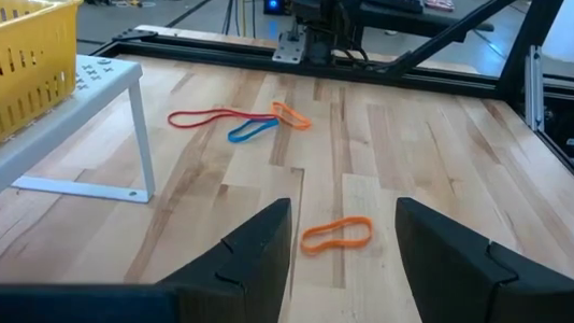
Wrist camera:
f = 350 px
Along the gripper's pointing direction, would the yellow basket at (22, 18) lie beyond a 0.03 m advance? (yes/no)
Yes
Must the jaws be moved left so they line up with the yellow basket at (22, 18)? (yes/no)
Yes
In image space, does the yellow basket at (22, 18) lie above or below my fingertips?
Above
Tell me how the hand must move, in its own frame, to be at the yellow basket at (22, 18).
0.150 m to the left; 0.058 m up; 0.079 m forward
